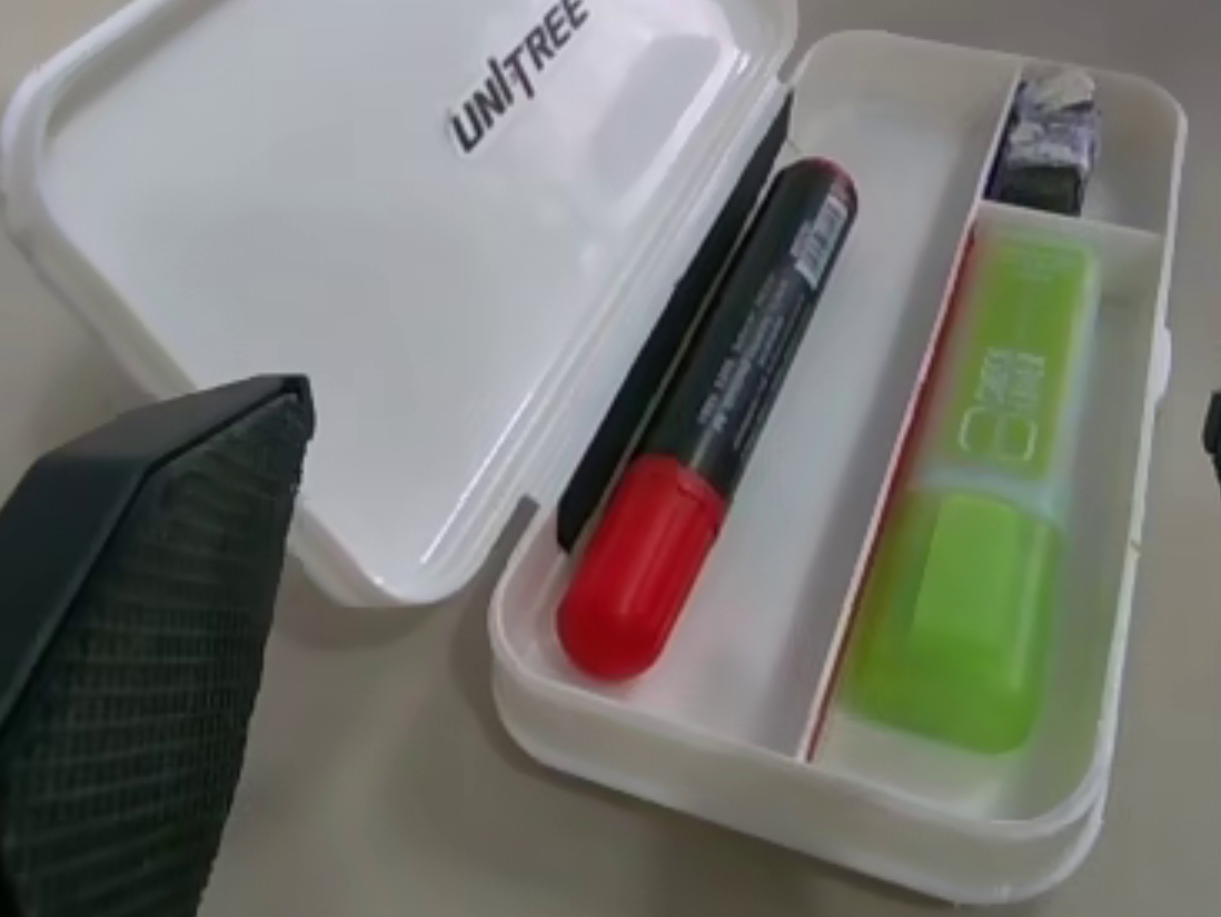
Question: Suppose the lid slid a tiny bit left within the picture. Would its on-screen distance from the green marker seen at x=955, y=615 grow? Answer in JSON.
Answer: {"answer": "yes"}

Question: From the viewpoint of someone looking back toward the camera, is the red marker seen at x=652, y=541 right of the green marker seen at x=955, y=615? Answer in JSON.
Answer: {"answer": "yes"}

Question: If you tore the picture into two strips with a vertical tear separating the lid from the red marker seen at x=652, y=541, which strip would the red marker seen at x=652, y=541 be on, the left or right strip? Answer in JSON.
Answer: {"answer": "right"}

